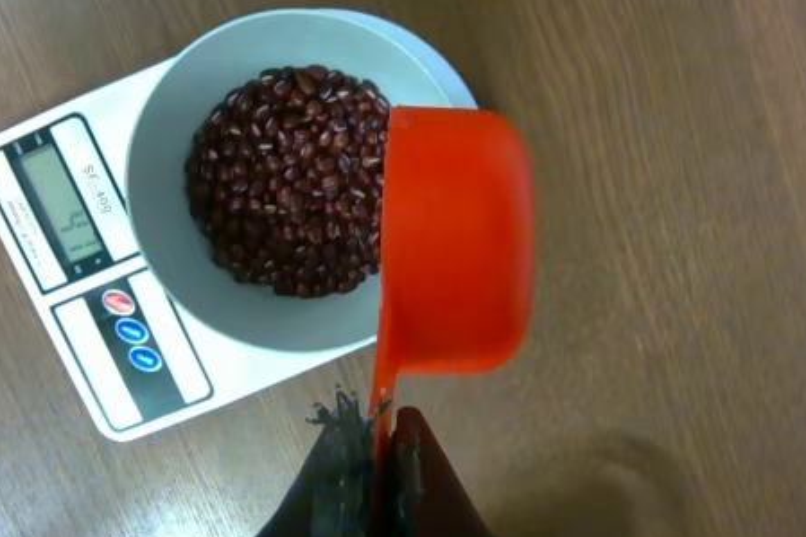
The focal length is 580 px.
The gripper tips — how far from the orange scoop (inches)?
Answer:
approx. 1.3 inches
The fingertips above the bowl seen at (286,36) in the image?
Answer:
no
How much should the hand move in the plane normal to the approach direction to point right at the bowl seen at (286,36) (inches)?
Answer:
left by 1.5 inches and up by 1.7 inches
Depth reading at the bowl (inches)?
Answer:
approx. 8.4 inches
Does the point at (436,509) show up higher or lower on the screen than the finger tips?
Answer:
lower
